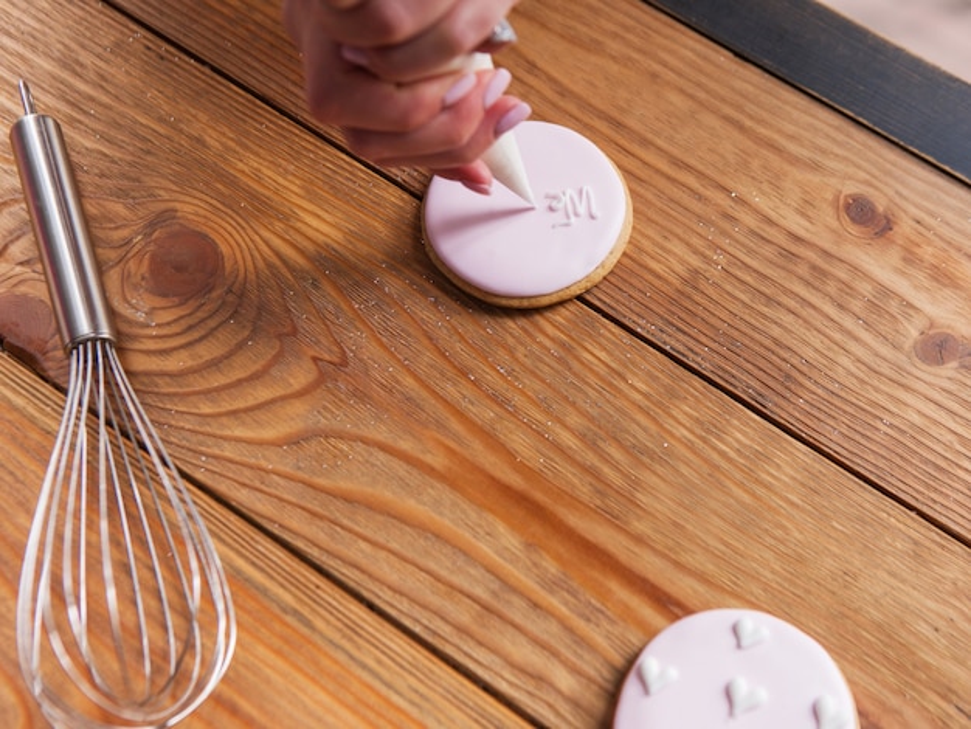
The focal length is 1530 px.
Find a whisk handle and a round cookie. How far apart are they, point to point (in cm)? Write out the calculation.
Whisk handle: at (61, 227), depth: about 55.4 cm
Round cookie: at (531, 233), depth: about 56.2 cm
Difference across the image: about 17.0 cm
Depth difference = 56.2 - 55.4 = 0.8 cm
Straight-line distance = sqrt(difference across the image^2 + depth difference^2) = sqrt(17.0^2 + 0.8^2) = 17.0 cm
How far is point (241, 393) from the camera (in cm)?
55.9
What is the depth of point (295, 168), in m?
0.590
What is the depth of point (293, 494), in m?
0.546
